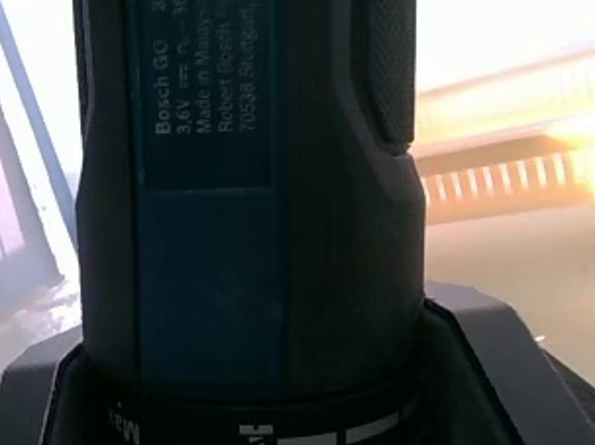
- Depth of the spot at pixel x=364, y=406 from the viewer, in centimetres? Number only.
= 7.7
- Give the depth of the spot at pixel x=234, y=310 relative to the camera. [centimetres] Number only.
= 7.2
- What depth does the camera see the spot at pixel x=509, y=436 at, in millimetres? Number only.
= 65
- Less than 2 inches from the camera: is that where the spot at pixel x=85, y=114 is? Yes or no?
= No.
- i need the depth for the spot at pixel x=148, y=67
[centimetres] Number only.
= 6.9
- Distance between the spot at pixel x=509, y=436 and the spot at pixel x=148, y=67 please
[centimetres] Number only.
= 4.5
